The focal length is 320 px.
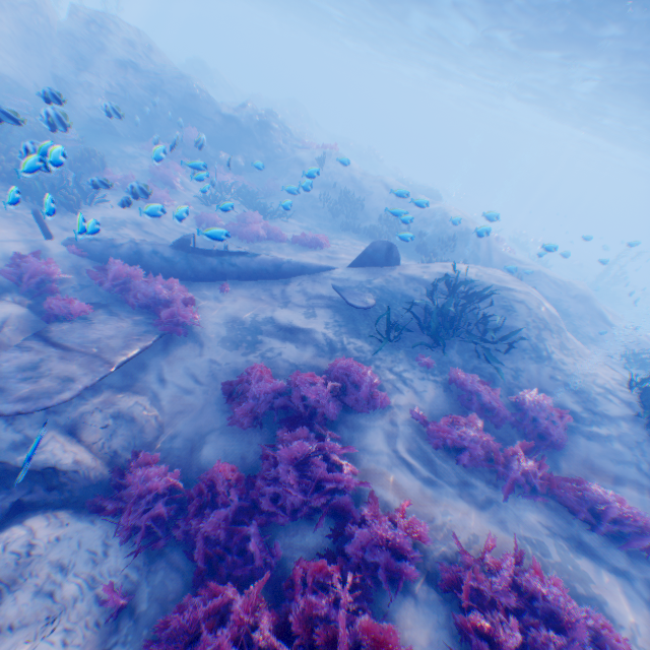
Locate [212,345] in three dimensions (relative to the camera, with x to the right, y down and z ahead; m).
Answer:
(-2.79, 0.52, 8.09)

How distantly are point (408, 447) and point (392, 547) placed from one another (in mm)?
1931

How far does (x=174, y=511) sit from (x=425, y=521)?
3.94 meters

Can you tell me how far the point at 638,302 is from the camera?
3388cm

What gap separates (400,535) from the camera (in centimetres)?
455

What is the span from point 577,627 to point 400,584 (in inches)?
79.4

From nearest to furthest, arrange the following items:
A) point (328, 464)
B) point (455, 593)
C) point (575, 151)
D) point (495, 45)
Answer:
point (455, 593), point (328, 464), point (495, 45), point (575, 151)

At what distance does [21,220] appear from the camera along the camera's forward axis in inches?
400

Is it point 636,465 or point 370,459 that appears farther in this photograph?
point 636,465

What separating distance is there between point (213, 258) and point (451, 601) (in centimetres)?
974

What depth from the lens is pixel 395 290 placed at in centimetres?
999

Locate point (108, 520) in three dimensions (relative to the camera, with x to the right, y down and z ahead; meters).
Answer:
(-3.49, 3.15, 5.23)

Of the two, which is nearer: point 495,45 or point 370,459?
point 370,459

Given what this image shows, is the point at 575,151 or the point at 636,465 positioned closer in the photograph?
the point at 636,465

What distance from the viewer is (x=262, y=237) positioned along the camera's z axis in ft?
44.2

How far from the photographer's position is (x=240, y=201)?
17891mm

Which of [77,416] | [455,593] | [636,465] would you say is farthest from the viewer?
[636,465]

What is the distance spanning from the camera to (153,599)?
4.50 m

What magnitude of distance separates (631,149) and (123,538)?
58.4 m

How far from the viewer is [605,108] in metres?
27.5

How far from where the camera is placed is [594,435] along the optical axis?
283 inches

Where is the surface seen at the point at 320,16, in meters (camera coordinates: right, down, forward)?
(-0.52, -35.12, 37.03)

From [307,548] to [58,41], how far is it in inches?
954
